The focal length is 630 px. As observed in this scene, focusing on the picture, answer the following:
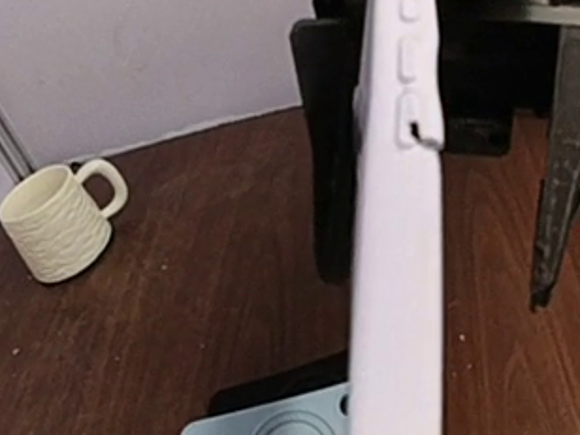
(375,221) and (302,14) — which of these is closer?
(375,221)

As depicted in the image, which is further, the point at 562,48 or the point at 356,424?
the point at 562,48

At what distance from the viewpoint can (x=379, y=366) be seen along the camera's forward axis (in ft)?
0.253

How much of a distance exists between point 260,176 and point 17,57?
0.427 m

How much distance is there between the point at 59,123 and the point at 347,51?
782mm

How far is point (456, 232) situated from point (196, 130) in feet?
1.325

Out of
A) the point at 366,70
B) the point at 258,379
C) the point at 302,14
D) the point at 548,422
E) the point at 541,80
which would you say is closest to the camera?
the point at 366,70

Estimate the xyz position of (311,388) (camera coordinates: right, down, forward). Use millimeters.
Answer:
(13, 113, 409)

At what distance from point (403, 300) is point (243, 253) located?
1.610ft

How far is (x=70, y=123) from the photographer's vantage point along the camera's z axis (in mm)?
881

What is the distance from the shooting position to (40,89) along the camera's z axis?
2.783ft

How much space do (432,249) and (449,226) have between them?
0.433m

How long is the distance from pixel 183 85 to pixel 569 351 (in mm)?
609

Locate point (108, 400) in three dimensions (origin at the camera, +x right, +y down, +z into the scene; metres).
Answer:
(-0.149, 0.143, 0.484)

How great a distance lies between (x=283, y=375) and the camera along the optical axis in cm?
42.8

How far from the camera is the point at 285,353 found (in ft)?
1.507

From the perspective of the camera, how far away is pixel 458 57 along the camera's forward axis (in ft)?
0.634

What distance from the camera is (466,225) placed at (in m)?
0.499

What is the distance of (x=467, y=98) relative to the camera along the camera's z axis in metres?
0.216

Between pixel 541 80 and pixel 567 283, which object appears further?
pixel 567 283

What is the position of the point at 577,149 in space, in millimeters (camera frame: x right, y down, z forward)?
(81, -20, 167)

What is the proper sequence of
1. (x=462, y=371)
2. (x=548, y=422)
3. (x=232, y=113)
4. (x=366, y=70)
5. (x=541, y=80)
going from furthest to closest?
(x=232, y=113) → (x=462, y=371) → (x=548, y=422) → (x=541, y=80) → (x=366, y=70)

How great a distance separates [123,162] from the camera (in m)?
0.791
